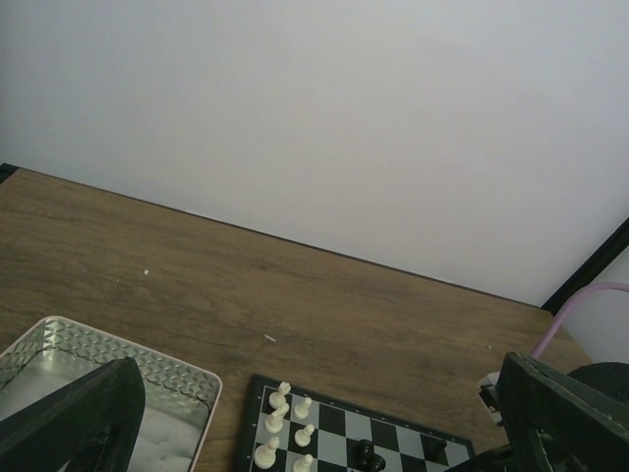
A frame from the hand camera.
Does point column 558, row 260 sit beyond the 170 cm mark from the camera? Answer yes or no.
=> No.
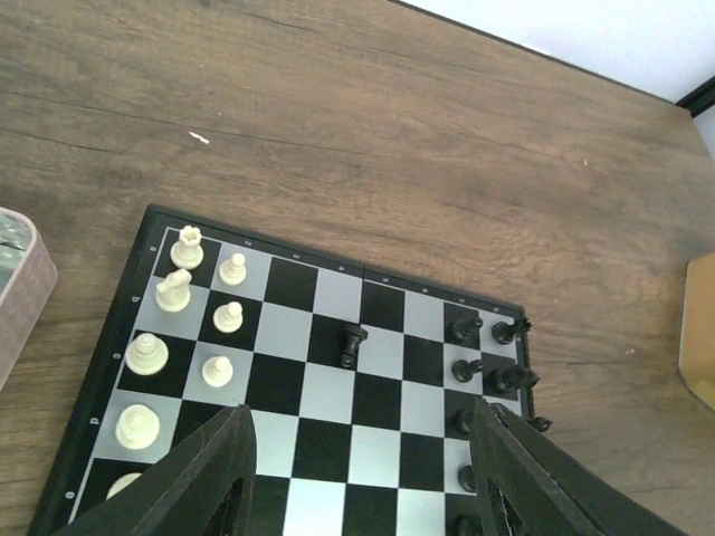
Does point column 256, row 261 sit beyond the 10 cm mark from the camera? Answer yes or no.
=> Yes.
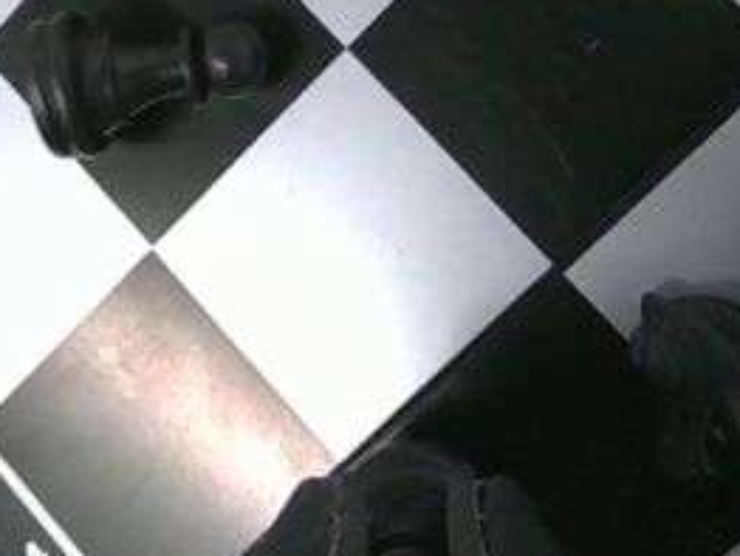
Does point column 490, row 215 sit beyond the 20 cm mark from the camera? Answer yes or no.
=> No.
